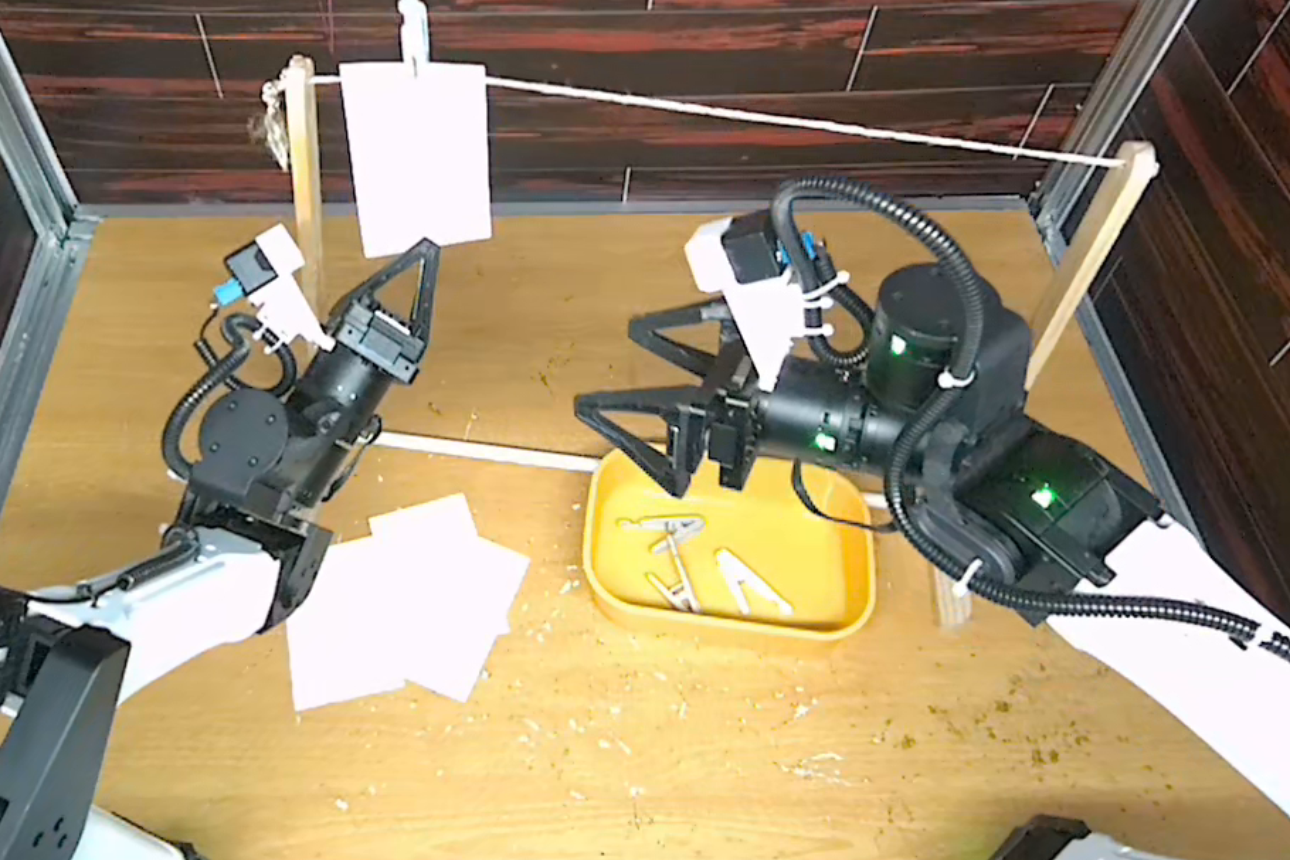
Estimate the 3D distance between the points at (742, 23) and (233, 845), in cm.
87.2
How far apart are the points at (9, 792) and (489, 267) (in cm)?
80.8
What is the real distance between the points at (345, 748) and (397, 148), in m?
0.496
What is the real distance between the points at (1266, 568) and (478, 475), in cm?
70.8
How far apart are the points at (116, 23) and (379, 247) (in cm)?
50.1
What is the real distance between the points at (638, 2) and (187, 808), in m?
0.821
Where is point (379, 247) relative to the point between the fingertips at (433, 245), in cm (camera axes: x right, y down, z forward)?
-3.7, 0.2, -1.5
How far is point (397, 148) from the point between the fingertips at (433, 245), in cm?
8.0
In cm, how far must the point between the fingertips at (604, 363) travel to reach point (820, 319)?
13.7
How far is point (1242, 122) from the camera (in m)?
0.939
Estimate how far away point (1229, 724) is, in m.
0.454
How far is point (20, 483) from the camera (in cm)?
100.7
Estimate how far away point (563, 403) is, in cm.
105.9
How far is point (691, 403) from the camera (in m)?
0.550
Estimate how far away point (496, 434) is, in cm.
103.2
